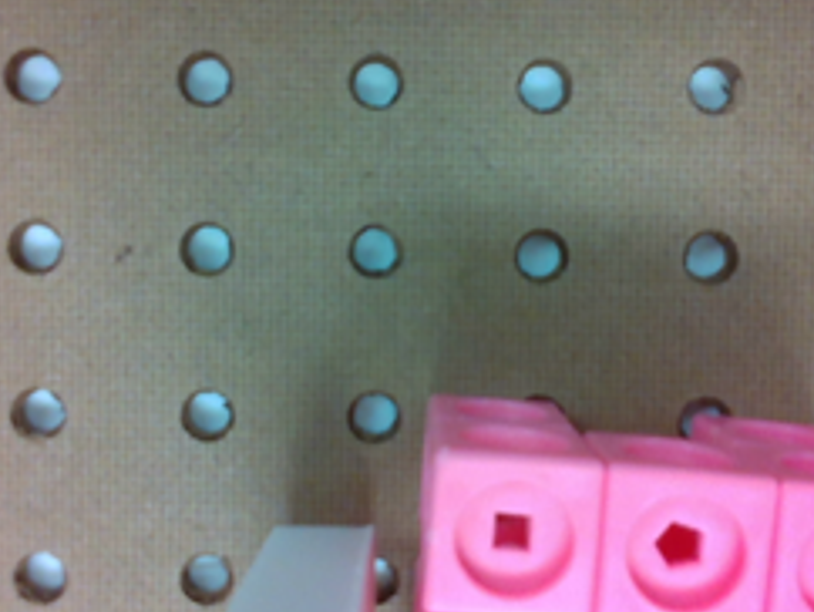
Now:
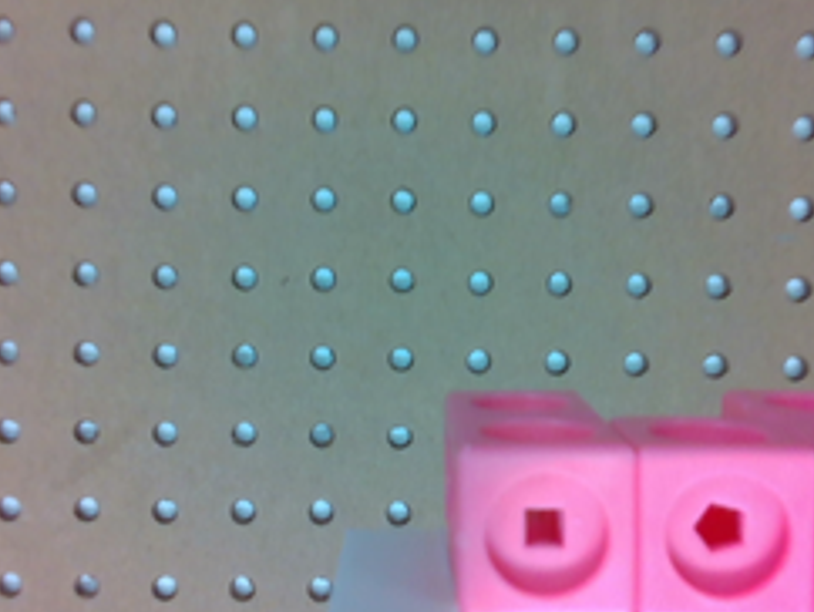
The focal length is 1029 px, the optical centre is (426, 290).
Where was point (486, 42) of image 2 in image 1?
out of view
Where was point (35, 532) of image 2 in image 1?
out of view
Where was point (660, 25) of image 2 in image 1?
out of view
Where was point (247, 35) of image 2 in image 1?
out of view
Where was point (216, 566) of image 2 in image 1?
out of view
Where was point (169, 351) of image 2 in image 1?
out of view
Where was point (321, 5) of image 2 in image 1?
out of view
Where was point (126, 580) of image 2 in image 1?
out of view
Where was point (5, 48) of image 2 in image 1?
out of view
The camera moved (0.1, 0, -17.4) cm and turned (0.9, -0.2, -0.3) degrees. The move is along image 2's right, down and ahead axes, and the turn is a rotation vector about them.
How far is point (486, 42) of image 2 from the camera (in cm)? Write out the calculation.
Match in image 1: out of view, so can't triangulate
Depth ≈ 32.4 cm
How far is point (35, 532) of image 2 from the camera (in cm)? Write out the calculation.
Match in image 1: out of view, so can't triangulate
Depth ≈ 33.5 cm
